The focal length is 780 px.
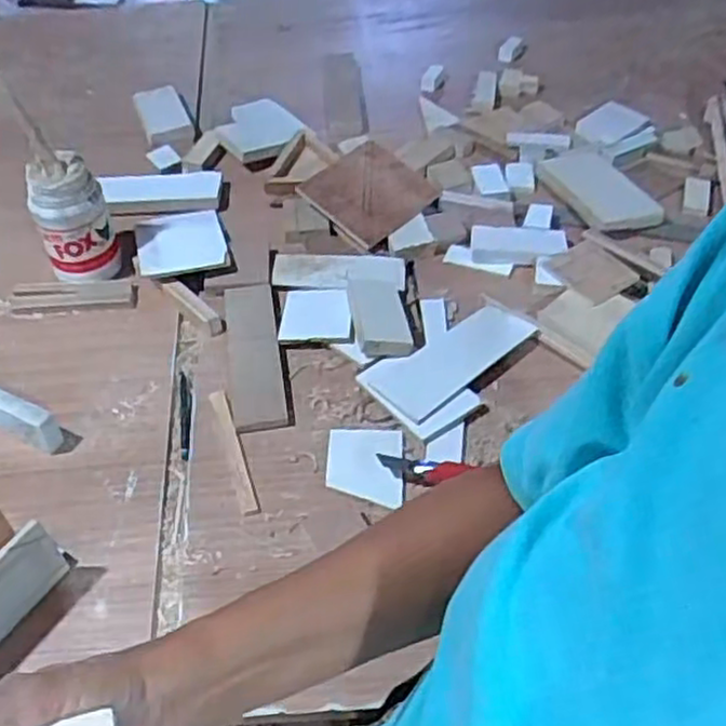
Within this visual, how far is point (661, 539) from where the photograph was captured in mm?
258

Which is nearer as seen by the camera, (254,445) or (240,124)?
(254,445)

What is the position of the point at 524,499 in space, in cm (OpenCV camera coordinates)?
(7.7, 6.6, 38.0)

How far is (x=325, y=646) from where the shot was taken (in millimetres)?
357

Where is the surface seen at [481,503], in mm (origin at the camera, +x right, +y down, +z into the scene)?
(59, 71, 393)

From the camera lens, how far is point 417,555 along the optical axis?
1.230ft

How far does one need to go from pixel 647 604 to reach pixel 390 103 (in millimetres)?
970

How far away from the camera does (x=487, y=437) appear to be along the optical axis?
731 mm

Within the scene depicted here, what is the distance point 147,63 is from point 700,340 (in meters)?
1.187

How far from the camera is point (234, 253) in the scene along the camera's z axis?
0.887 m

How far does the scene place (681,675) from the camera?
23.7cm

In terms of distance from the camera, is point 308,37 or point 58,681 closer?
point 58,681

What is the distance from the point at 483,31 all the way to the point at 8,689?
1.183 m

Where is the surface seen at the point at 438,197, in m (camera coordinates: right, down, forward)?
(0.087, -0.194, 0.944)

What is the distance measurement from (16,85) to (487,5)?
0.748 meters

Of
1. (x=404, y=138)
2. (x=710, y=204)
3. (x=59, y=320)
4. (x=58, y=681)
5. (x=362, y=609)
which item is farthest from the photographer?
(x=404, y=138)

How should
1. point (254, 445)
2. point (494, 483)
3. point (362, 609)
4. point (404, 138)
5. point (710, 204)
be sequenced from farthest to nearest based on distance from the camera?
point (404, 138) → point (710, 204) → point (254, 445) → point (494, 483) → point (362, 609)

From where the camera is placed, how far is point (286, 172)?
38.15 inches

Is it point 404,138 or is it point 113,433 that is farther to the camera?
point 404,138

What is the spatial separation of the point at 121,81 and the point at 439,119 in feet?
1.756

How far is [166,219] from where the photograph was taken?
93.9 centimetres

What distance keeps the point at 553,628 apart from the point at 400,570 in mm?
106

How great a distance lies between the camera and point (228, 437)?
72.5cm
